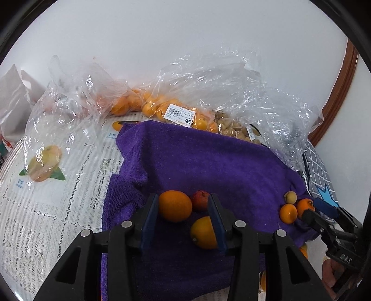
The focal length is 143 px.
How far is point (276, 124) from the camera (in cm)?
29.0
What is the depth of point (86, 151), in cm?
16.7
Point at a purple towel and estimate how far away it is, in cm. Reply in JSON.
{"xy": [209, 162], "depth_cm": 22.6}
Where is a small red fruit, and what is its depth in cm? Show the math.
Position in the image: (201, 200)
Edges: (197, 210), (201, 190)
Size in the image = √((201 - 197)² + (210 - 190)²) = 20 px
Actual size ≈ 2.2 cm
Depth = focal length · actual size / size in the image = 143 · 2.2 / 20 = 15.7 cm
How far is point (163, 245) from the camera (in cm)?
11.5
